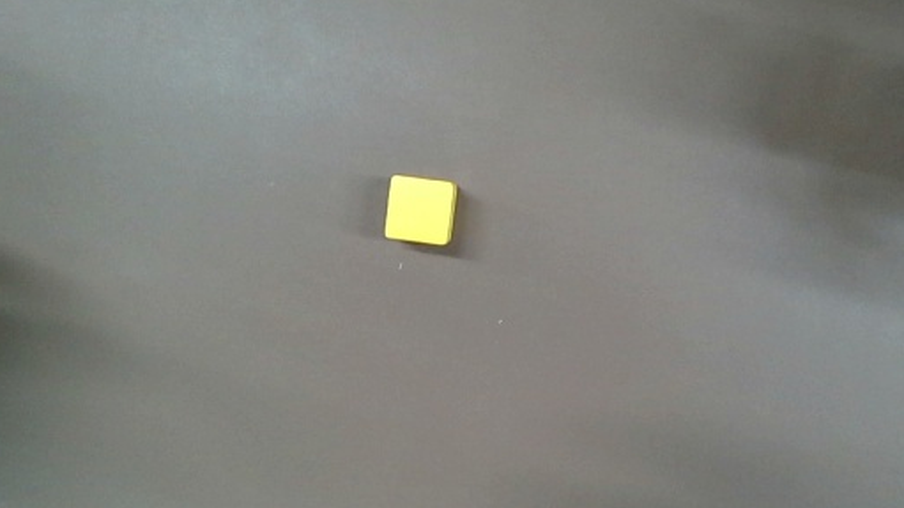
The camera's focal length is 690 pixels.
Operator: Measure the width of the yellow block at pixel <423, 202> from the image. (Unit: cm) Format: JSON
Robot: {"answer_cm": 5}
